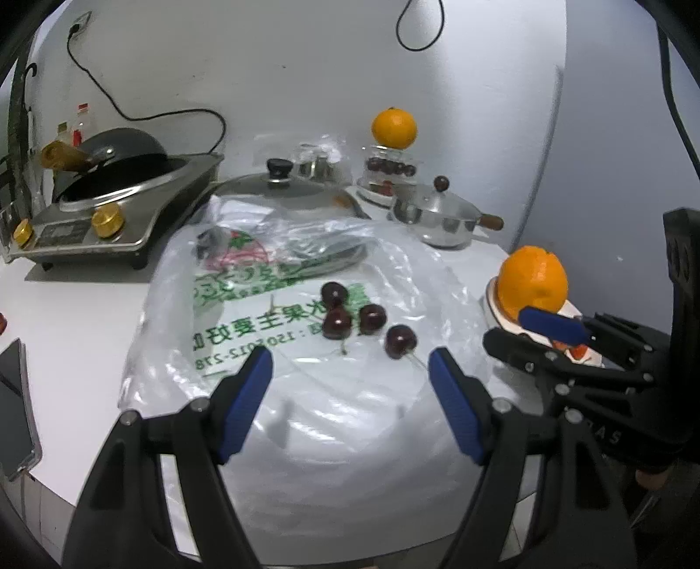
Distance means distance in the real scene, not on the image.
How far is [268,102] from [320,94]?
0.410 ft

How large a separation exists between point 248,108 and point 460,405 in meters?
0.687

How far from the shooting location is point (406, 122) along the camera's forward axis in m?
0.455

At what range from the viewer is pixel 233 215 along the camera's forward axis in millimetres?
251

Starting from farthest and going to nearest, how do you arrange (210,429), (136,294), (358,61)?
(358,61) > (136,294) > (210,429)

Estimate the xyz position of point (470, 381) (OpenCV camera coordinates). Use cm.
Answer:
(4.5, 3.6, 8.6)

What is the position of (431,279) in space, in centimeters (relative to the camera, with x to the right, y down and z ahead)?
(8.0, -0.4, 25.1)

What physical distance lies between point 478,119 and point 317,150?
484 mm

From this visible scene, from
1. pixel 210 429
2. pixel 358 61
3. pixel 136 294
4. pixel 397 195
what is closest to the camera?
pixel 210 429

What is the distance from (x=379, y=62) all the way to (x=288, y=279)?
0.581 m

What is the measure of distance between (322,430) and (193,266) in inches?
5.99

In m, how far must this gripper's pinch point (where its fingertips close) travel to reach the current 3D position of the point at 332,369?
0.090

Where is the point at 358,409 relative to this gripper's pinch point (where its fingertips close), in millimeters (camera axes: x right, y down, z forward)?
(7, 59, 54)

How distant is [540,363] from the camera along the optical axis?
106 millimetres

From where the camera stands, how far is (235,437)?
2.72 inches

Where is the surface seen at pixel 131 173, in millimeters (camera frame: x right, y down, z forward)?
(-355, -179, 303)

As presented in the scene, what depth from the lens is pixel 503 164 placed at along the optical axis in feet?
2.230

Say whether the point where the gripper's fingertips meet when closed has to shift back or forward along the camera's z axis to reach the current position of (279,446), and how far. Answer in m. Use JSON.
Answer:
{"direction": "forward", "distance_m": 0.019}

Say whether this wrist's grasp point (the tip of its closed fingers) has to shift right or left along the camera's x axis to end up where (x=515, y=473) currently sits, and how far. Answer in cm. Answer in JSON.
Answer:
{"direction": "right", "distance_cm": 4.1}

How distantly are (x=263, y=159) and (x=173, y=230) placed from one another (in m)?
0.336

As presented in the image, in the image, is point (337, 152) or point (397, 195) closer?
point (397, 195)

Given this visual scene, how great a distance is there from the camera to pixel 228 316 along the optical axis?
0.786 feet

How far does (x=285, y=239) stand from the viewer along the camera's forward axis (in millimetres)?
270

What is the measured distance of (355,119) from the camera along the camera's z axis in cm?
57.0

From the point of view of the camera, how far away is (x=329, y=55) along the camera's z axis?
46.0cm

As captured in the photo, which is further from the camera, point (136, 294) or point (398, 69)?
point (398, 69)

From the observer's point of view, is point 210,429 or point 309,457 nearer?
point 210,429
